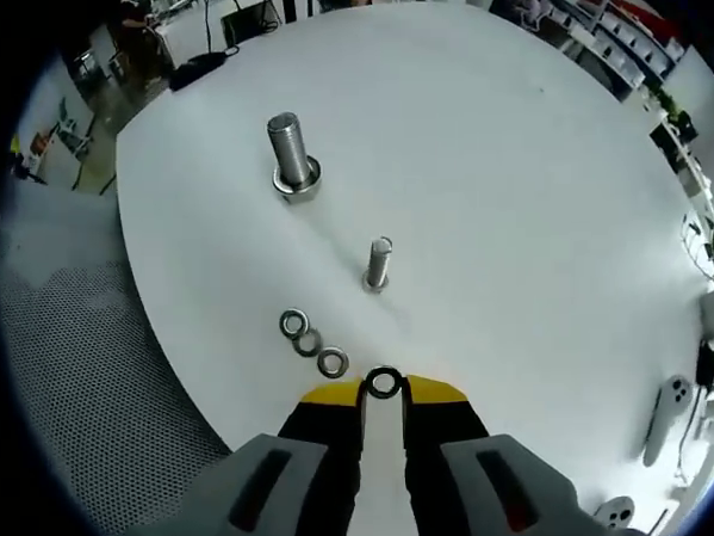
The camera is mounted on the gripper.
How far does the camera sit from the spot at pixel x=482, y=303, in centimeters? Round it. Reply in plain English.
In this image, the depth of the spot at pixel x=482, y=303 is roughly 16 centimeters.

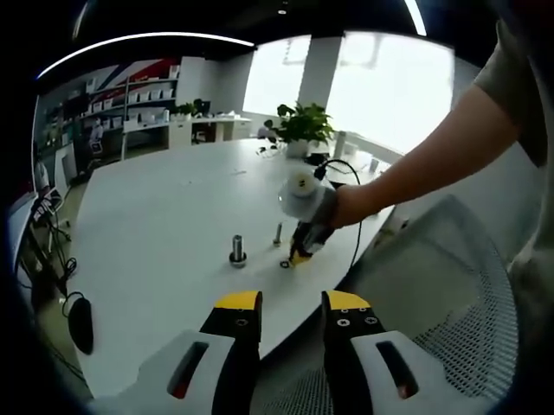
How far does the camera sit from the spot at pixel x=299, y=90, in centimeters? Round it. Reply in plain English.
In this image, the depth of the spot at pixel x=299, y=90 is roughly 284 centimeters.

